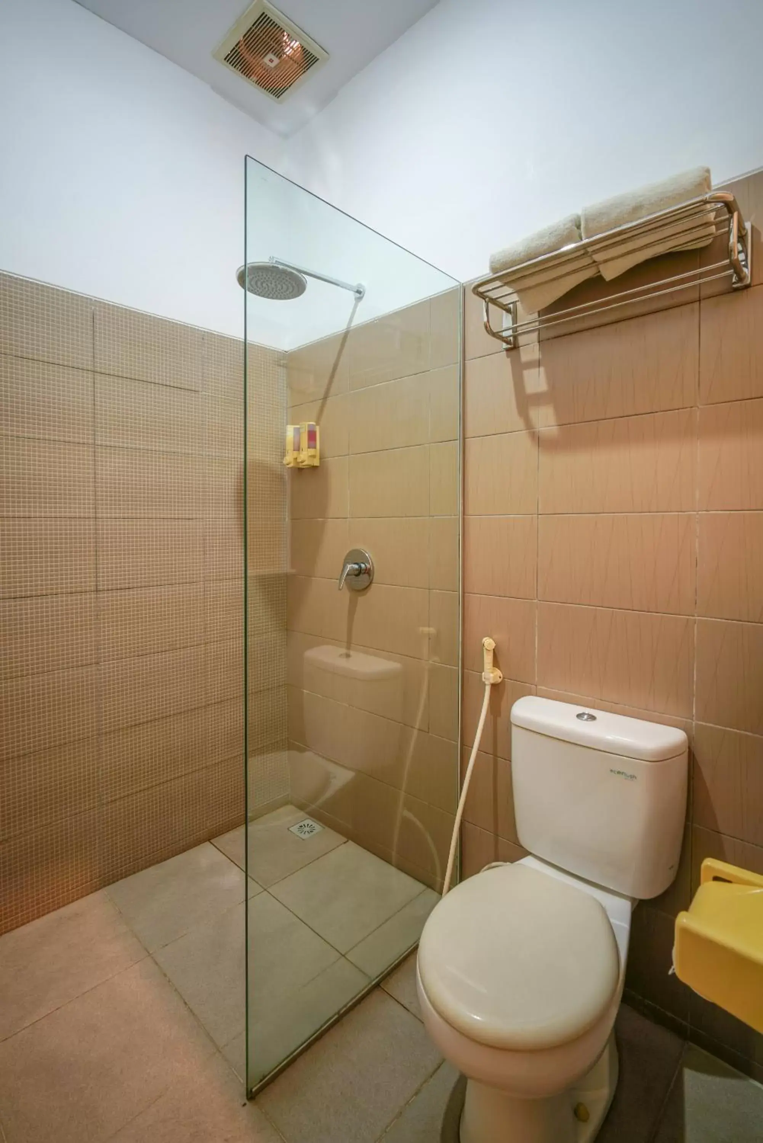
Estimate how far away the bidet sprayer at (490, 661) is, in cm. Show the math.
Opposite edges: (490, 637), (490, 685)
True span ~ 14.1 cm
Span in the image = 685 - 637 = 48 px
Focal length ~ 520 px
Distance = focal length * true span / span in the image = 520 * 14.1 / 48 = 152.8 cm
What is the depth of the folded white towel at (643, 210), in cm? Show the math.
Opposite edges: (581, 237), (711, 189)
True span ~ 28.5 cm
Span in the image = sqrt((711 - 581)**2 + (237 - 189)**2) = 139 px
Distance = focal length * true span / span in the image = 520 * 28.5 / 139 = 106.6 cm
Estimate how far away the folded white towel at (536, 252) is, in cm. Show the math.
Opposite edges: (489, 274), (581, 228)
True span ~ 24.0 cm
Span in the image = sqrt((581 - 489)**2 + (274 - 228)**2) = 103 px
Distance = focal length * true span / span in the image = 520 * 24.0 / 103 = 121.2 cm
